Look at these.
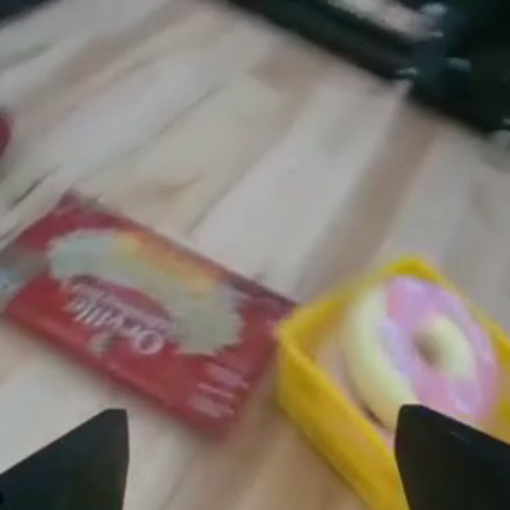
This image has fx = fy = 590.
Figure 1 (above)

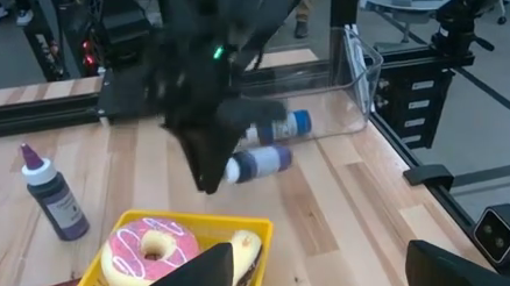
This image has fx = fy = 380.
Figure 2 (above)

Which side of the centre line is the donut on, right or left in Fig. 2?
left
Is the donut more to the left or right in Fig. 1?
right
